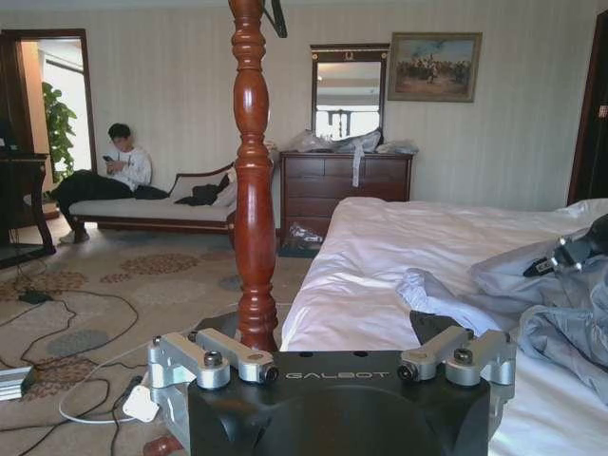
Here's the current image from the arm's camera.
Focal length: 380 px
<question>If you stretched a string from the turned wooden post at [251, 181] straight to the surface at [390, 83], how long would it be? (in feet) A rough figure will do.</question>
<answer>10 feet</answer>
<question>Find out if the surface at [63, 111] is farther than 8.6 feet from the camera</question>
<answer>Yes</answer>
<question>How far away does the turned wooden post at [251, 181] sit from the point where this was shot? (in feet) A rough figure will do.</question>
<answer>3 feet</answer>
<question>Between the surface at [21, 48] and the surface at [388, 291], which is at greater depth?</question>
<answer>The surface at [21, 48]</answer>
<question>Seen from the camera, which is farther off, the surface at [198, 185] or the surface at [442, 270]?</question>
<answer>The surface at [198, 185]</answer>
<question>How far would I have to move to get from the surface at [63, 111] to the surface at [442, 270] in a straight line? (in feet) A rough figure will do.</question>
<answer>19 feet</answer>
